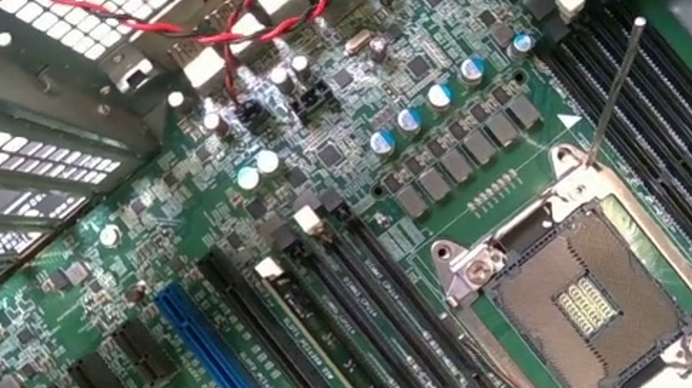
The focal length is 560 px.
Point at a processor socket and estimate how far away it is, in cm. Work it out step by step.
Location: (589, 310)
Edges: (503, 381), (673, 243)
Span in pixels = √((673 − 503)² + (381 − 243)²) = 219 px
Physical span ≈ 7.9 cm
Depth = focal length × physical span / span in pixels = 560 × 7.9 / 219 = 20.2 cm
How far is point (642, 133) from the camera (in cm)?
20.1
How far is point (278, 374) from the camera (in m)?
0.21
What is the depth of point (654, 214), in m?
0.20
